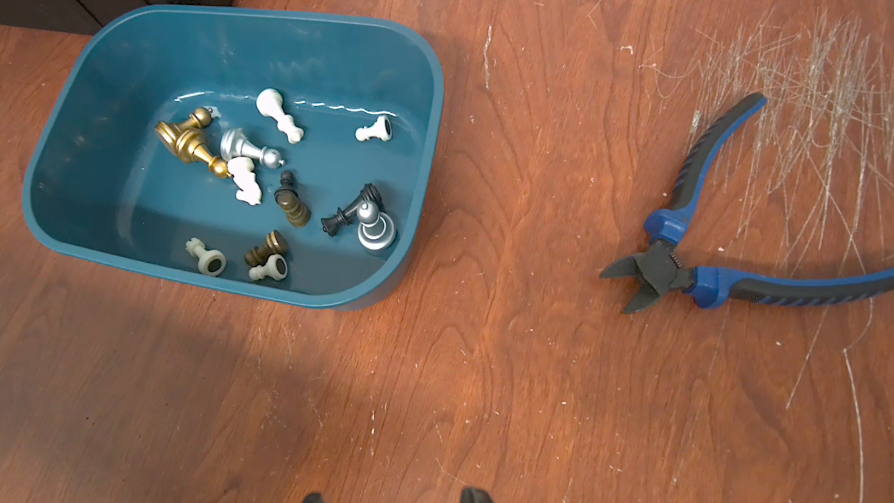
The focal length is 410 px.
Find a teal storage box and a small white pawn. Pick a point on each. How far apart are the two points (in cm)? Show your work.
Teal storage box: at (116, 202), depth ~ 30.3 cm
Small white pawn: at (270, 103), depth ~ 29.7 cm
Offset across the image ~ 13.3 cm
Depth offset = 30.3 - 29.7 = 0.6 cm
Straight-line distance = sqrt(offset across the image**2 + depth offset**2) = sqrt(13.3**2 + 0.6**2) = 13.3 cm
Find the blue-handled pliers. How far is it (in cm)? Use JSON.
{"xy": [709, 283], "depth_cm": 21.6}
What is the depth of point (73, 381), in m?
0.284
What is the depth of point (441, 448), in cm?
23.6
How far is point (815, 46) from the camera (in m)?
0.267
